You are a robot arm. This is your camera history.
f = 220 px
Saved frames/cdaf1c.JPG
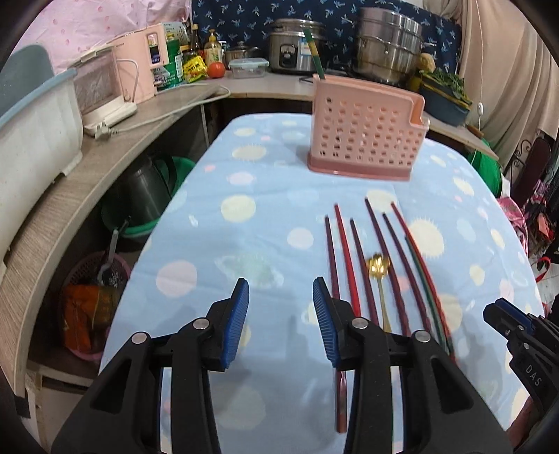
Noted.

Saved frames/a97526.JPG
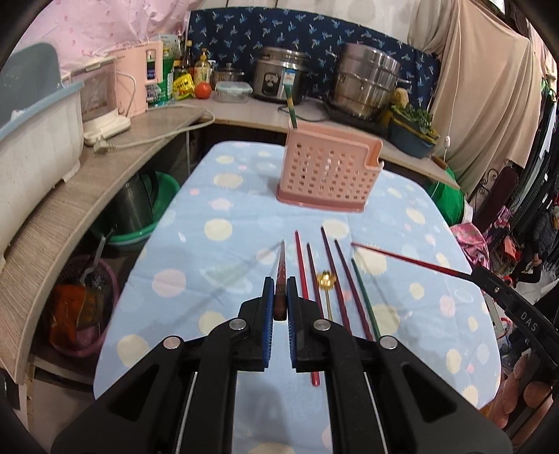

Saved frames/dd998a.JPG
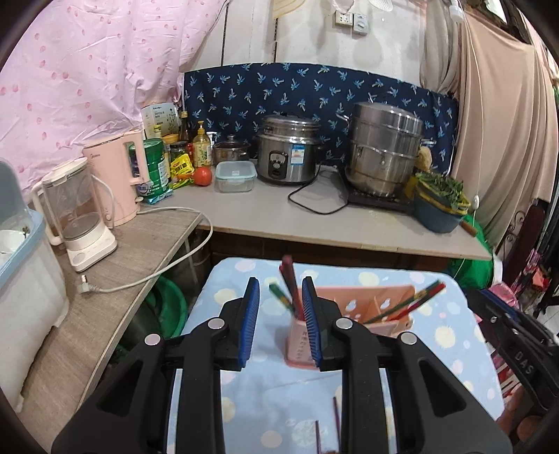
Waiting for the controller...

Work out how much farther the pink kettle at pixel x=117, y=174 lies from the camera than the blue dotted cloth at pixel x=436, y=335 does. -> Along the optical axis, the pink kettle at pixel x=117, y=174 is offset behind the blue dotted cloth at pixel x=436, y=335 by 11 cm.
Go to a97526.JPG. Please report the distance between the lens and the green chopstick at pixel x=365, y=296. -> From the lens, the green chopstick at pixel x=365, y=296 is about 28 cm away.
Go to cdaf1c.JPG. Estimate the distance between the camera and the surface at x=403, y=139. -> The distance from the camera to the surface at x=403, y=139 is 27 cm.
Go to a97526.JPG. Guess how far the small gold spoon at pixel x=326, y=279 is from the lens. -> By my estimate, the small gold spoon at pixel x=326, y=279 is 29 cm from the camera.
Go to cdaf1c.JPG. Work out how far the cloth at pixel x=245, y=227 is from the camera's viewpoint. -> By my estimate, the cloth at pixel x=245, y=227 is 25 cm from the camera.
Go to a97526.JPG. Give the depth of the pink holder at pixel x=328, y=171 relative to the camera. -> The distance between the lens and the pink holder at pixel x=328, y=171 is 36 cm.
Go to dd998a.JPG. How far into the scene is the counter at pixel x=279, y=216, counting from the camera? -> The depth of the counter at pixel x=279, y=216 is 64 cm.
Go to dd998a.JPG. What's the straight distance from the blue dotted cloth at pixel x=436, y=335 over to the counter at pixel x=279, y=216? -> The vector from the blue dotted cloth at pixel x=436, y=335 to the counter at pixel x=279, y=216 has a length of 53 cm.
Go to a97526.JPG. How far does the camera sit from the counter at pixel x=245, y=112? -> From the lens, the counter at pixel x=245, y=112 is about 68 cm away.
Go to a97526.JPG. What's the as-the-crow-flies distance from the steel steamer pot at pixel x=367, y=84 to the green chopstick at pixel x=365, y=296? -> In the real scene, the steel steamer pot at pixel x=367, y=84 and the green chopstick at pixel x=365, y=296 are separated by 77 cm, point to point.
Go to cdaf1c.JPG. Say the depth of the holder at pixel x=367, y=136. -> The holder at pixel x=367, y=136 has a depth from the camera of 27 cm.
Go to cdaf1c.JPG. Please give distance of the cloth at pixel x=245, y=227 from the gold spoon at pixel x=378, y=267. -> The 3D distance between the cloth at pixel x=245, y=227 and the gold spoon at pixel x=378, y=267 comes to 16 cm.
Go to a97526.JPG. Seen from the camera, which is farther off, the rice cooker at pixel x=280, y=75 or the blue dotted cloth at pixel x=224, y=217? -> Between the rice cooker at pixel x=280, y=75 and the blue dotted cloth at pixel x=224, y=217, the one lying at greater depth is the rice cooker.
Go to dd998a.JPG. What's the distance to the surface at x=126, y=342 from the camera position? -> Relative to the camera, the surface at x=126, y=342 sits at a depth of 40 cm.
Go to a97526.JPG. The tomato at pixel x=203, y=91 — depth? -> Measured from the camera, the tomato at pixel x=203, y=91 is 73 cm away.
